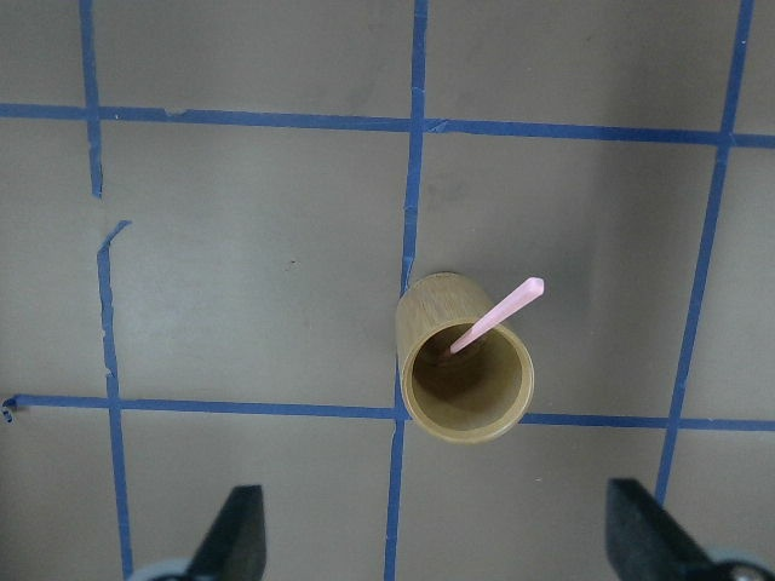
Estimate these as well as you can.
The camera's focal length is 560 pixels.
From the fingertips, the distance to the cup comes to 241 millimetres.
